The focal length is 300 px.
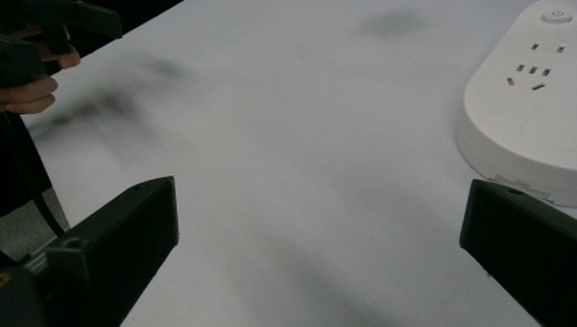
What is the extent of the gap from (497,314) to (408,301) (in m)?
0.037

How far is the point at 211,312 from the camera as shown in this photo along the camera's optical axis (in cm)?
16.7

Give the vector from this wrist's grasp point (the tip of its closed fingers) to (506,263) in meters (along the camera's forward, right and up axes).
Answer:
(-0.036, 0.048, -0.020)

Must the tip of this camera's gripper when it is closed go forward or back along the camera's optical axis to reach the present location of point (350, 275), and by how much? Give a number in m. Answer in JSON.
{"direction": "forward", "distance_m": 0.046}

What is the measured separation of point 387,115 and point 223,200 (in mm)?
138

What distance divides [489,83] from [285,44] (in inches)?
8.63

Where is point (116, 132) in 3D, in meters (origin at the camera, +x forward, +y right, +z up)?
(0.316, -0.184, 0.033)

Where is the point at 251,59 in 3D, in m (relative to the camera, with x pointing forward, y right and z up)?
(0.336, -0.042, 0.118)

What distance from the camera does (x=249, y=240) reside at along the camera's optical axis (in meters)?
0.189

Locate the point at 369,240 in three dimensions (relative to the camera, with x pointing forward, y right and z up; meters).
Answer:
(0.168, 0.046, -0.044)

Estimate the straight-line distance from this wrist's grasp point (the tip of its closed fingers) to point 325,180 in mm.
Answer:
92

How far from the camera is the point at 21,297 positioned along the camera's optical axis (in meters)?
0.049

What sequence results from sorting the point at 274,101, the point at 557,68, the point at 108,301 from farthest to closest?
1. the point at 274,101
2. the point at 557,68
3. the point at 108,301

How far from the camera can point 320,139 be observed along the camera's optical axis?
8.94 inches

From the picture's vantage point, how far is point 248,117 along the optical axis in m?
0.269

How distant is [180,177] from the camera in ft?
0.800

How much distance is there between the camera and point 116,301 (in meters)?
0.063

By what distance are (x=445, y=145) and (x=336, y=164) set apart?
7.2 cm

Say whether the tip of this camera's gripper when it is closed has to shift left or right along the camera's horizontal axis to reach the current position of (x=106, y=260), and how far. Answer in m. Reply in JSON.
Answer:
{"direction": "left", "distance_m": 0.046}

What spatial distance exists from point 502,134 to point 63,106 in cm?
48.3

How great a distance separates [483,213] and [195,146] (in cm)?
23.0

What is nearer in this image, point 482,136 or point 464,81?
point 482,136

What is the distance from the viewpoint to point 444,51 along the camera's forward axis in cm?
25.2

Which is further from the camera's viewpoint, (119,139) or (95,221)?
(119,139)

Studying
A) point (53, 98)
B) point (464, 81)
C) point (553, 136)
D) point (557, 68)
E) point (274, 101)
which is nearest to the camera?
point (553, 136)

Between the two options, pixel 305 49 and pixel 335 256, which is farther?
pixel 305 49

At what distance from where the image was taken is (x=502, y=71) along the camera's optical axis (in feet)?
0.592
